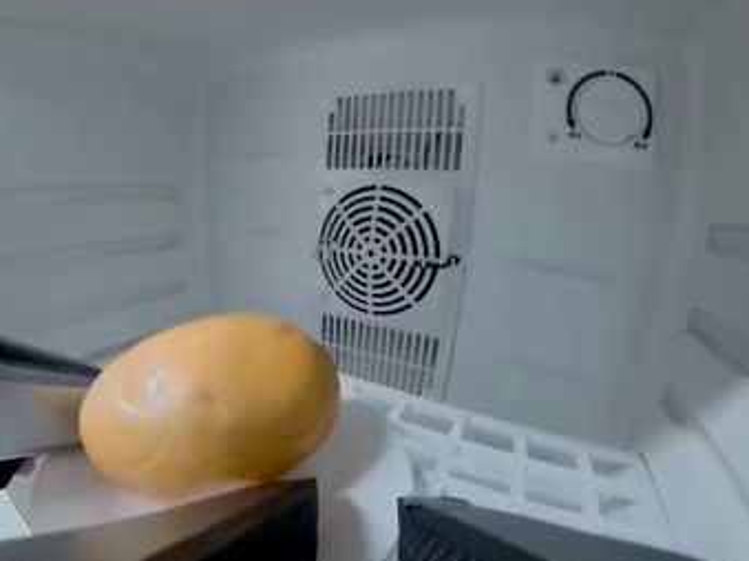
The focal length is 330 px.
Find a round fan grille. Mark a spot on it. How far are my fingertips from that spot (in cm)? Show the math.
Where the fingertips would meet: at (332, 479), depth ≈ 10.7 cm
Round fan grille: at (378, 244), depth ≈ 19.2 cm
Forward = object depth − fingertip depth = 19.2 − 10.7 = 8.5 cm
Right of the fingertips ≈ 2.2 cm
Down from the fingertips ≈ -9.9 cm
Total distance = √(forward² + right² + down²) = √(8.5² + 2.2² + (-9.9)²) = 13.2 cm
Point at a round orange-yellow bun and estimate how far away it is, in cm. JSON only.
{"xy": [230, 398], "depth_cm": 9.4}
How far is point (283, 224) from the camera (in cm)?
23.4
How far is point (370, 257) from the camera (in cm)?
19.7
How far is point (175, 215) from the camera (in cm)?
24.8
